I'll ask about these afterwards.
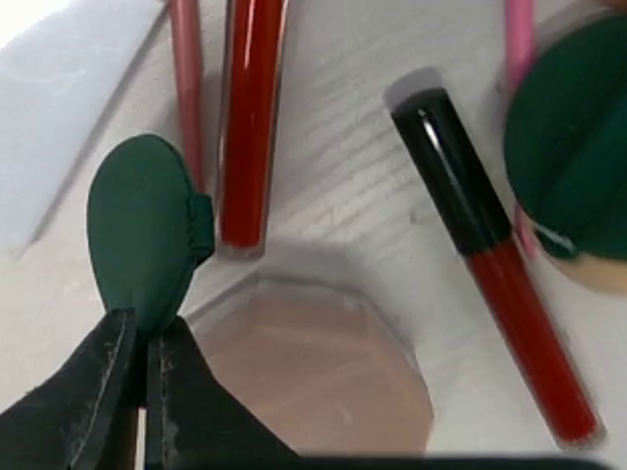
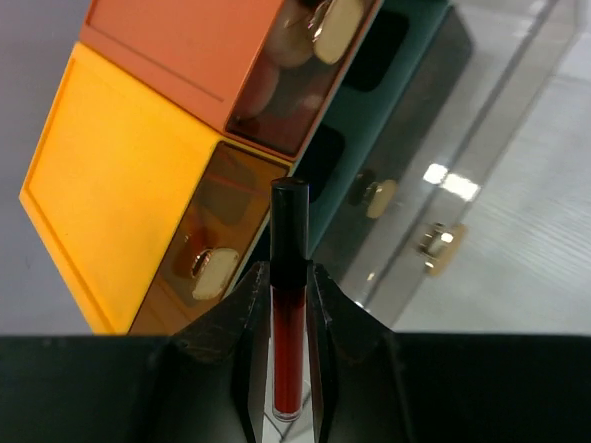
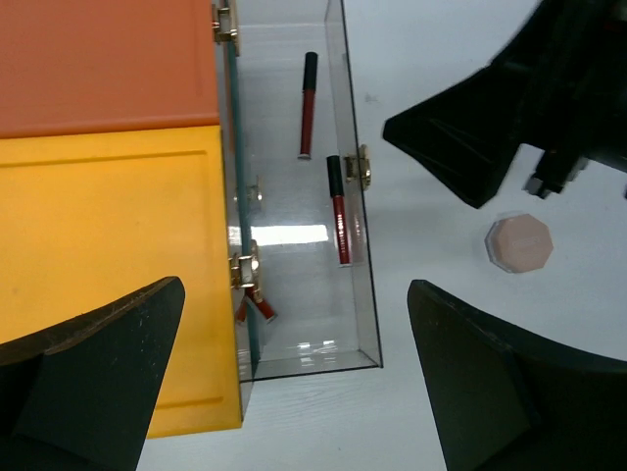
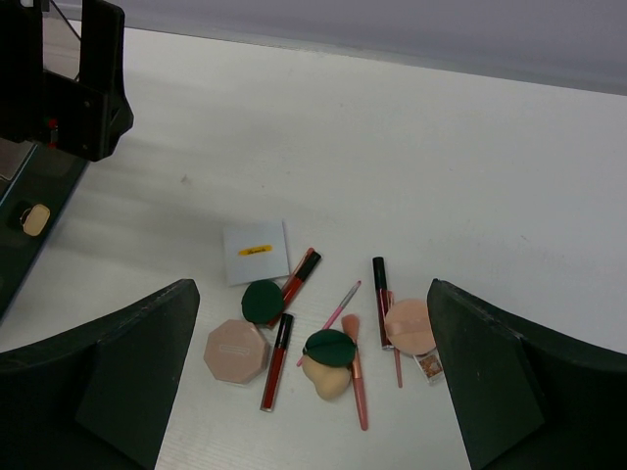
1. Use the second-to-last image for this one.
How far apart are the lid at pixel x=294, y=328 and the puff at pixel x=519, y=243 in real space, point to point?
27.0 cm.
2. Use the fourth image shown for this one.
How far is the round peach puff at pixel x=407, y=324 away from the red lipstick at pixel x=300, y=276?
13.1 cm.
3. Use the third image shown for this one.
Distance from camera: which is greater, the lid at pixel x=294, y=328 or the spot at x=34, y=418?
The lid at pixel x=294, y=328.
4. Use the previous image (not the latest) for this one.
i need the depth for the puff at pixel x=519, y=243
42.7 cm.
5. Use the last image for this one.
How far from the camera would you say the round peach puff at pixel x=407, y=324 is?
40.6 cm.
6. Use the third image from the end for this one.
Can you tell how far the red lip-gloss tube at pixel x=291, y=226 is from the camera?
13.6 cm.
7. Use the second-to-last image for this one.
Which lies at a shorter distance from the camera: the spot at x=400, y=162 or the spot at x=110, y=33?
The spot at x=110, y=33.
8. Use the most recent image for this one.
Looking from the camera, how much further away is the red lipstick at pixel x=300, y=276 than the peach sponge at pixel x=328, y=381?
7.0 cm.
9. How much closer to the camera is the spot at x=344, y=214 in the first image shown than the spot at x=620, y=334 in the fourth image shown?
21.0 cm.
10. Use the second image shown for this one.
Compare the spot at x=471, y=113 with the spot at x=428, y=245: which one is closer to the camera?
The spot at x=428, y=245.
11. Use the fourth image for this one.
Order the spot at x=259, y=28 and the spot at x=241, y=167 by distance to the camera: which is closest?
The spot at x=241, y=167.
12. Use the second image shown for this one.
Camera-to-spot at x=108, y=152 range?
28.2 cm.
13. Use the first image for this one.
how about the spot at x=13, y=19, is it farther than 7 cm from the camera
Yes.
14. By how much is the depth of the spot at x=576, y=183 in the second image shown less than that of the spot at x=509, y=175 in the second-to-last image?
15.8 cm.
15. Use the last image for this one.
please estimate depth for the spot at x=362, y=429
39.2 cm.
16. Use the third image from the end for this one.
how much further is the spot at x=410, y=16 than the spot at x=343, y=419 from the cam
24.1 cm.
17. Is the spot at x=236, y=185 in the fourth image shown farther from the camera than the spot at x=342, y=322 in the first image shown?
Yes.
